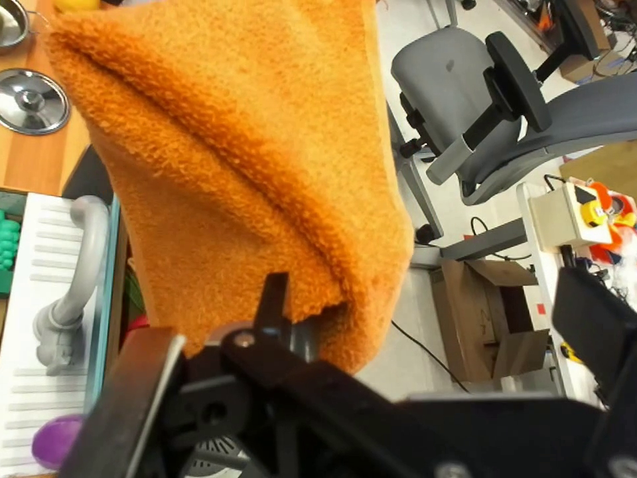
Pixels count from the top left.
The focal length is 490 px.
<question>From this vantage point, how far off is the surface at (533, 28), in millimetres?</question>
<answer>2512 millimetres</answer>
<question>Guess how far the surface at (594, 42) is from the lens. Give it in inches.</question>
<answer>50.2 inches</answer>
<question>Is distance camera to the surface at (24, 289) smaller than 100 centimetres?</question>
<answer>Yes</answer>
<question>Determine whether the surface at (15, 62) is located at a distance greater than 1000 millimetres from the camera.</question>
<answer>No</answer>
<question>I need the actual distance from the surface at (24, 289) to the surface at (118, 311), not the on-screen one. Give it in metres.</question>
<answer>0.162 metres</answer>
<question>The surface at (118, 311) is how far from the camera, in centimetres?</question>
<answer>49.1 centimetres</answer>
